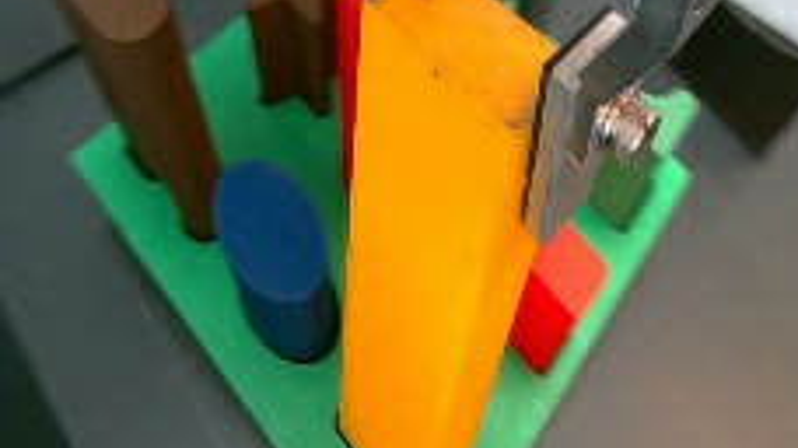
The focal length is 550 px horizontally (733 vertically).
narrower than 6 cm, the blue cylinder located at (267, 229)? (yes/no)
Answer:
yes
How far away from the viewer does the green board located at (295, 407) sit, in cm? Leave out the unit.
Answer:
24.6
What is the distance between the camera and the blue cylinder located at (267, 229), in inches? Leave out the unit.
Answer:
8.6
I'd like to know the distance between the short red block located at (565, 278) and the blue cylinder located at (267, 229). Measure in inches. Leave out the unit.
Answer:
4.8
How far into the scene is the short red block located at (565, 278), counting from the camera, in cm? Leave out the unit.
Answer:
22.3
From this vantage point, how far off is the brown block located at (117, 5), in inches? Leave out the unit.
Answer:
7.4
